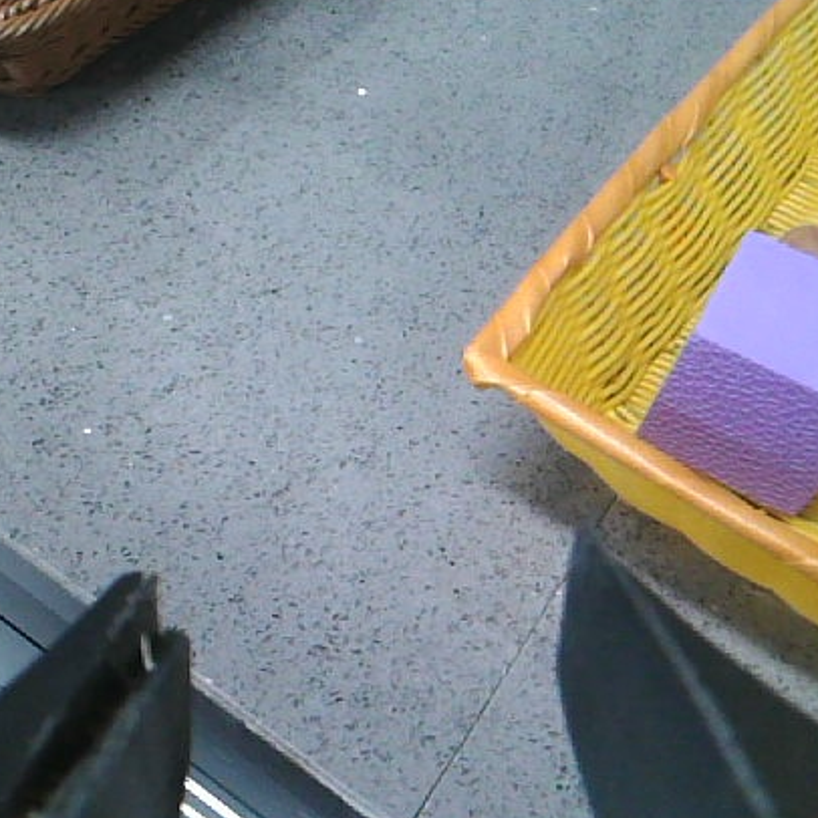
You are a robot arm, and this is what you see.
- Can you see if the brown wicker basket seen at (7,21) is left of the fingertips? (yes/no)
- Yes.
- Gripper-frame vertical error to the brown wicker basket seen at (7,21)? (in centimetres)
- Up 5.9 cm.
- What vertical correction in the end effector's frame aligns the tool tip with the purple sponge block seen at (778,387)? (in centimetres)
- Down 4.4 cm.
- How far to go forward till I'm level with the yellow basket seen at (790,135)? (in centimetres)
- Approx. 36.9 cm.
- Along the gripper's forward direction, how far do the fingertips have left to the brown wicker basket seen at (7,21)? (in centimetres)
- Approx. 35.7 cm.
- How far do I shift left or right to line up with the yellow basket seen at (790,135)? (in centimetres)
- Right 19.7 cm.
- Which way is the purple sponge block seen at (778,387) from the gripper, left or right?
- Right.
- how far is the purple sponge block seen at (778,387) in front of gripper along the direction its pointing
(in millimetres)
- Approx. 191 mm.
